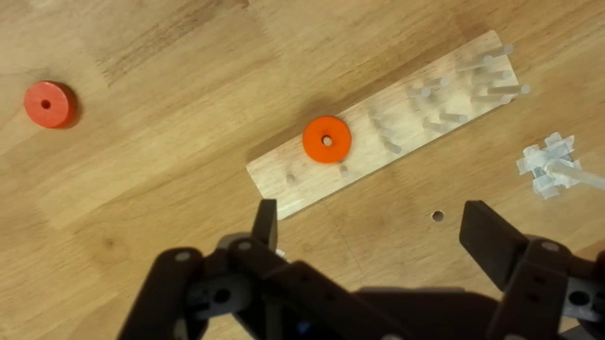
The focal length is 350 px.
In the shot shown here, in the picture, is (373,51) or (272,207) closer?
(272,207)

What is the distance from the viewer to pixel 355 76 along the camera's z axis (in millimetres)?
274

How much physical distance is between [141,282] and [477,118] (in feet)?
1.042

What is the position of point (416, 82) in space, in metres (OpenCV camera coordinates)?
(0.085, -0.067, 0.263)

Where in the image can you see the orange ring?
(327, 153)

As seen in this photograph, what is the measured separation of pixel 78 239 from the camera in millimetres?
301

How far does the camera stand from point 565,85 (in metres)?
0.274

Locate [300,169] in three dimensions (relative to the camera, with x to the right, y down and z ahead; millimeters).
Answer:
(-2, -2, 279)

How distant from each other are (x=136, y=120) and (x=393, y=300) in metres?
0.259

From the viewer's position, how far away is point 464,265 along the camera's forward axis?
302 millimetres

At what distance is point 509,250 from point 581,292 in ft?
0.075

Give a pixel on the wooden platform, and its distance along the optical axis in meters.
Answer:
(364,146), 0.276 meters

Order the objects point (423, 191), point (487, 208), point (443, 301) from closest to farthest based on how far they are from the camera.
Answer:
point (443, 301) → point (487, 208) → point (423, 191)

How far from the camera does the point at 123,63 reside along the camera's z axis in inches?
10.81

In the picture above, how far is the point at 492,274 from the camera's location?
0.439 ft

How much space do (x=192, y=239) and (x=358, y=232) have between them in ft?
0.472

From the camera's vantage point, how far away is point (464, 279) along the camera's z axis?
304 mm

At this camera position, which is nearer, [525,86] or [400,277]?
[525,86]

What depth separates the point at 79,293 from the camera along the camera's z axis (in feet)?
1.017
